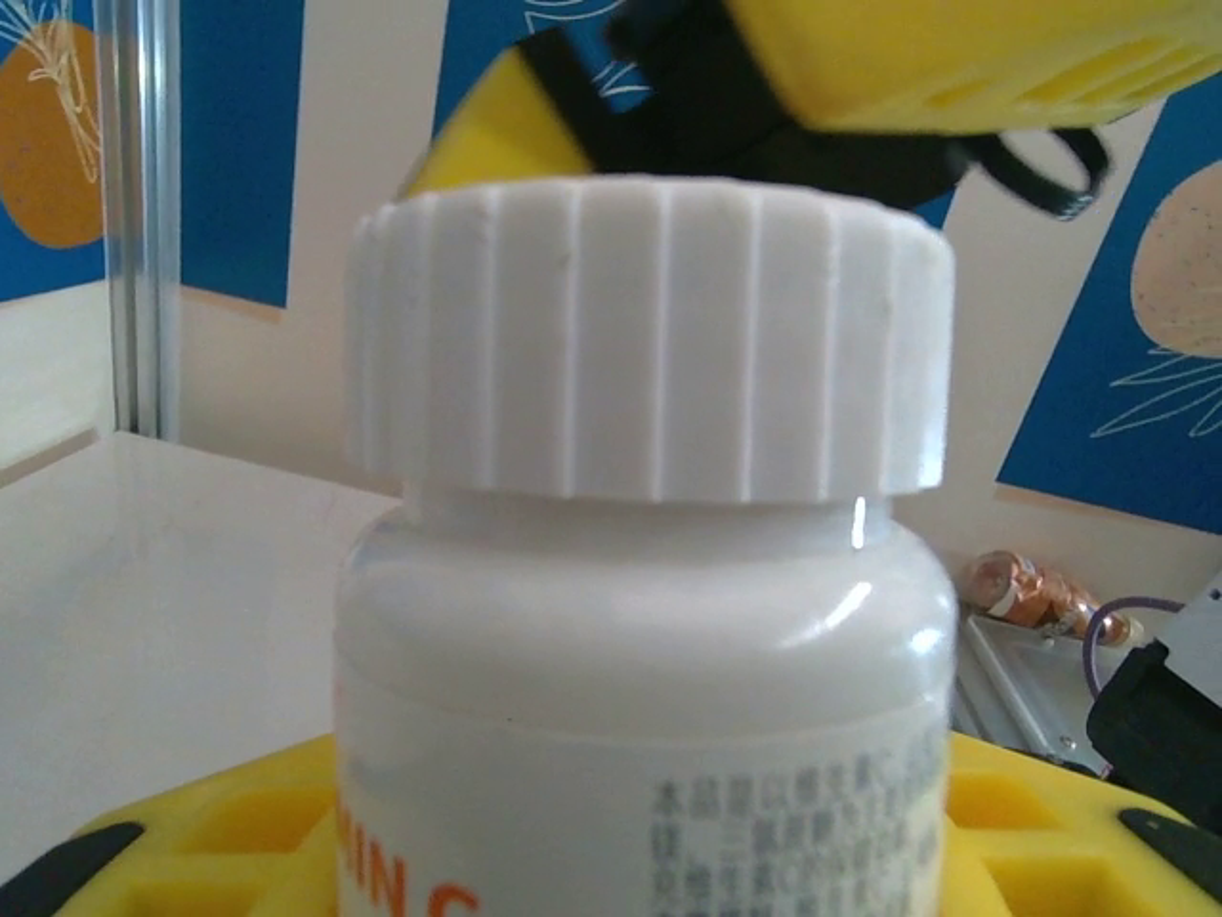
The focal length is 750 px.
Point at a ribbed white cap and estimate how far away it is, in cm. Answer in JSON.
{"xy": [617, 339], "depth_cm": 3.9}
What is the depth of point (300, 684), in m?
0.435
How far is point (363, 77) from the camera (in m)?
0.595
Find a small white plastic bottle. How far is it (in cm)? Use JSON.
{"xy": [646, 631], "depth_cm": 4.0}
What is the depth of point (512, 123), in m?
0.137
